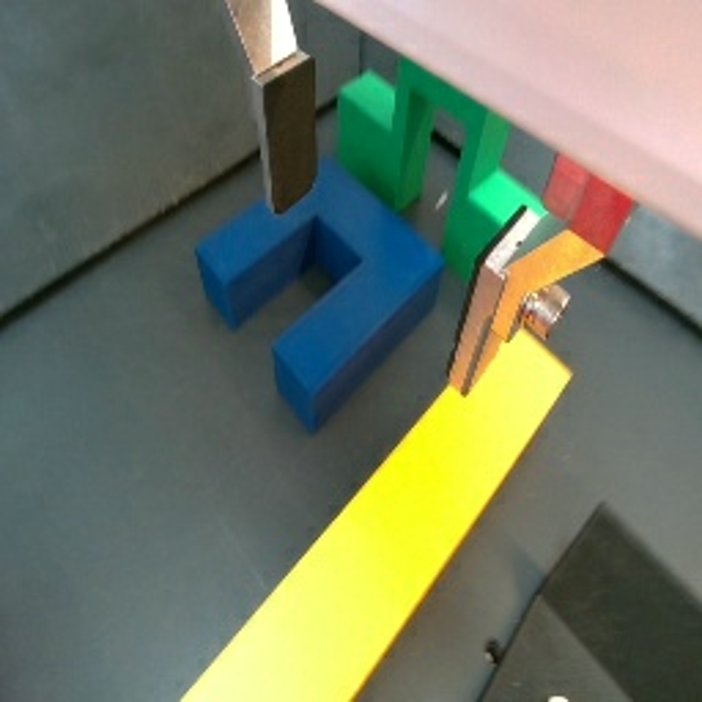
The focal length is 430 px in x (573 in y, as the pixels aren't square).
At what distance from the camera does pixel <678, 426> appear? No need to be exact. 23cm
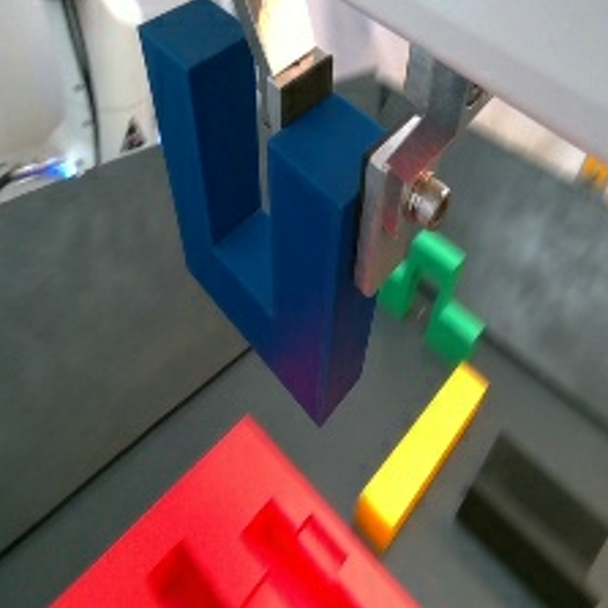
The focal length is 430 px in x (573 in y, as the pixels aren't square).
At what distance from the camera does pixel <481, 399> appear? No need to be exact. 51cm
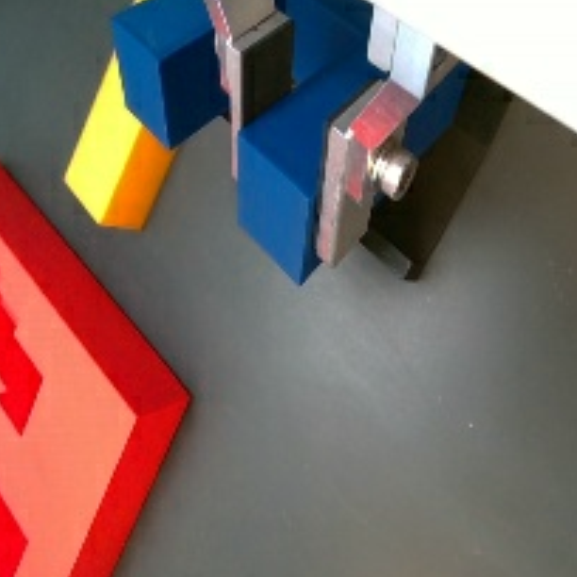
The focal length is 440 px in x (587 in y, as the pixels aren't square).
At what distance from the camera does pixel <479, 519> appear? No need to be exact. 22cm
